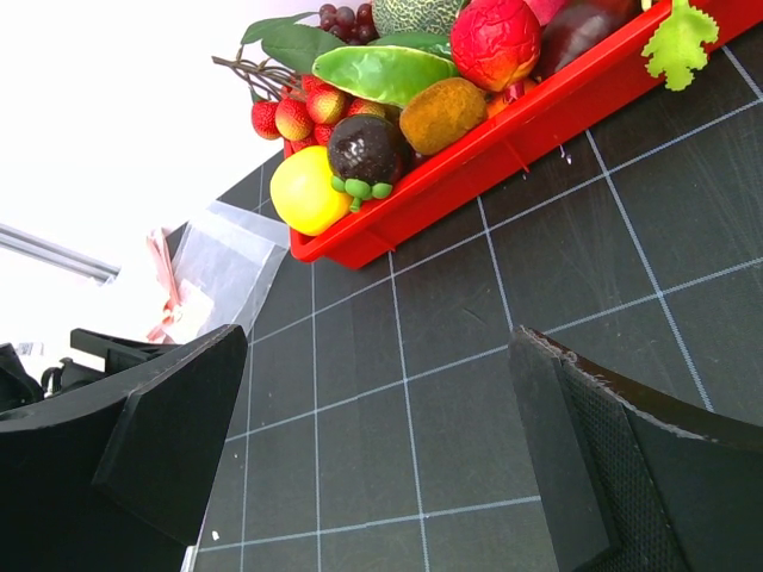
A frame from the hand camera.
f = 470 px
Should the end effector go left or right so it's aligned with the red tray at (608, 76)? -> Right.
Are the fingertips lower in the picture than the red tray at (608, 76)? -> Yes.
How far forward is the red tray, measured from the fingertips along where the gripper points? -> 24.5 centimeters.
